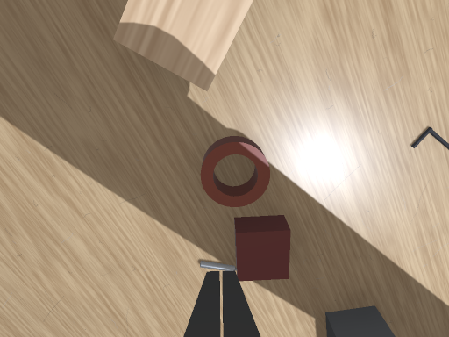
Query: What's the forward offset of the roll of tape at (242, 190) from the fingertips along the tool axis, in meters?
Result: Around 0.116 metres.
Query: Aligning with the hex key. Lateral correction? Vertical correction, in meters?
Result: Right: 0.160 metres and up: 0.027 metres.
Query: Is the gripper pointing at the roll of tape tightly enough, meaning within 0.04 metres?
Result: Yes.
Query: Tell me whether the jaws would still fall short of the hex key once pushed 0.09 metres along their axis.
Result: Yes.
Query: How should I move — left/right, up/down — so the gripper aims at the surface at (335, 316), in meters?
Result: Right: 0.107 metres and down: 0.144 metres.
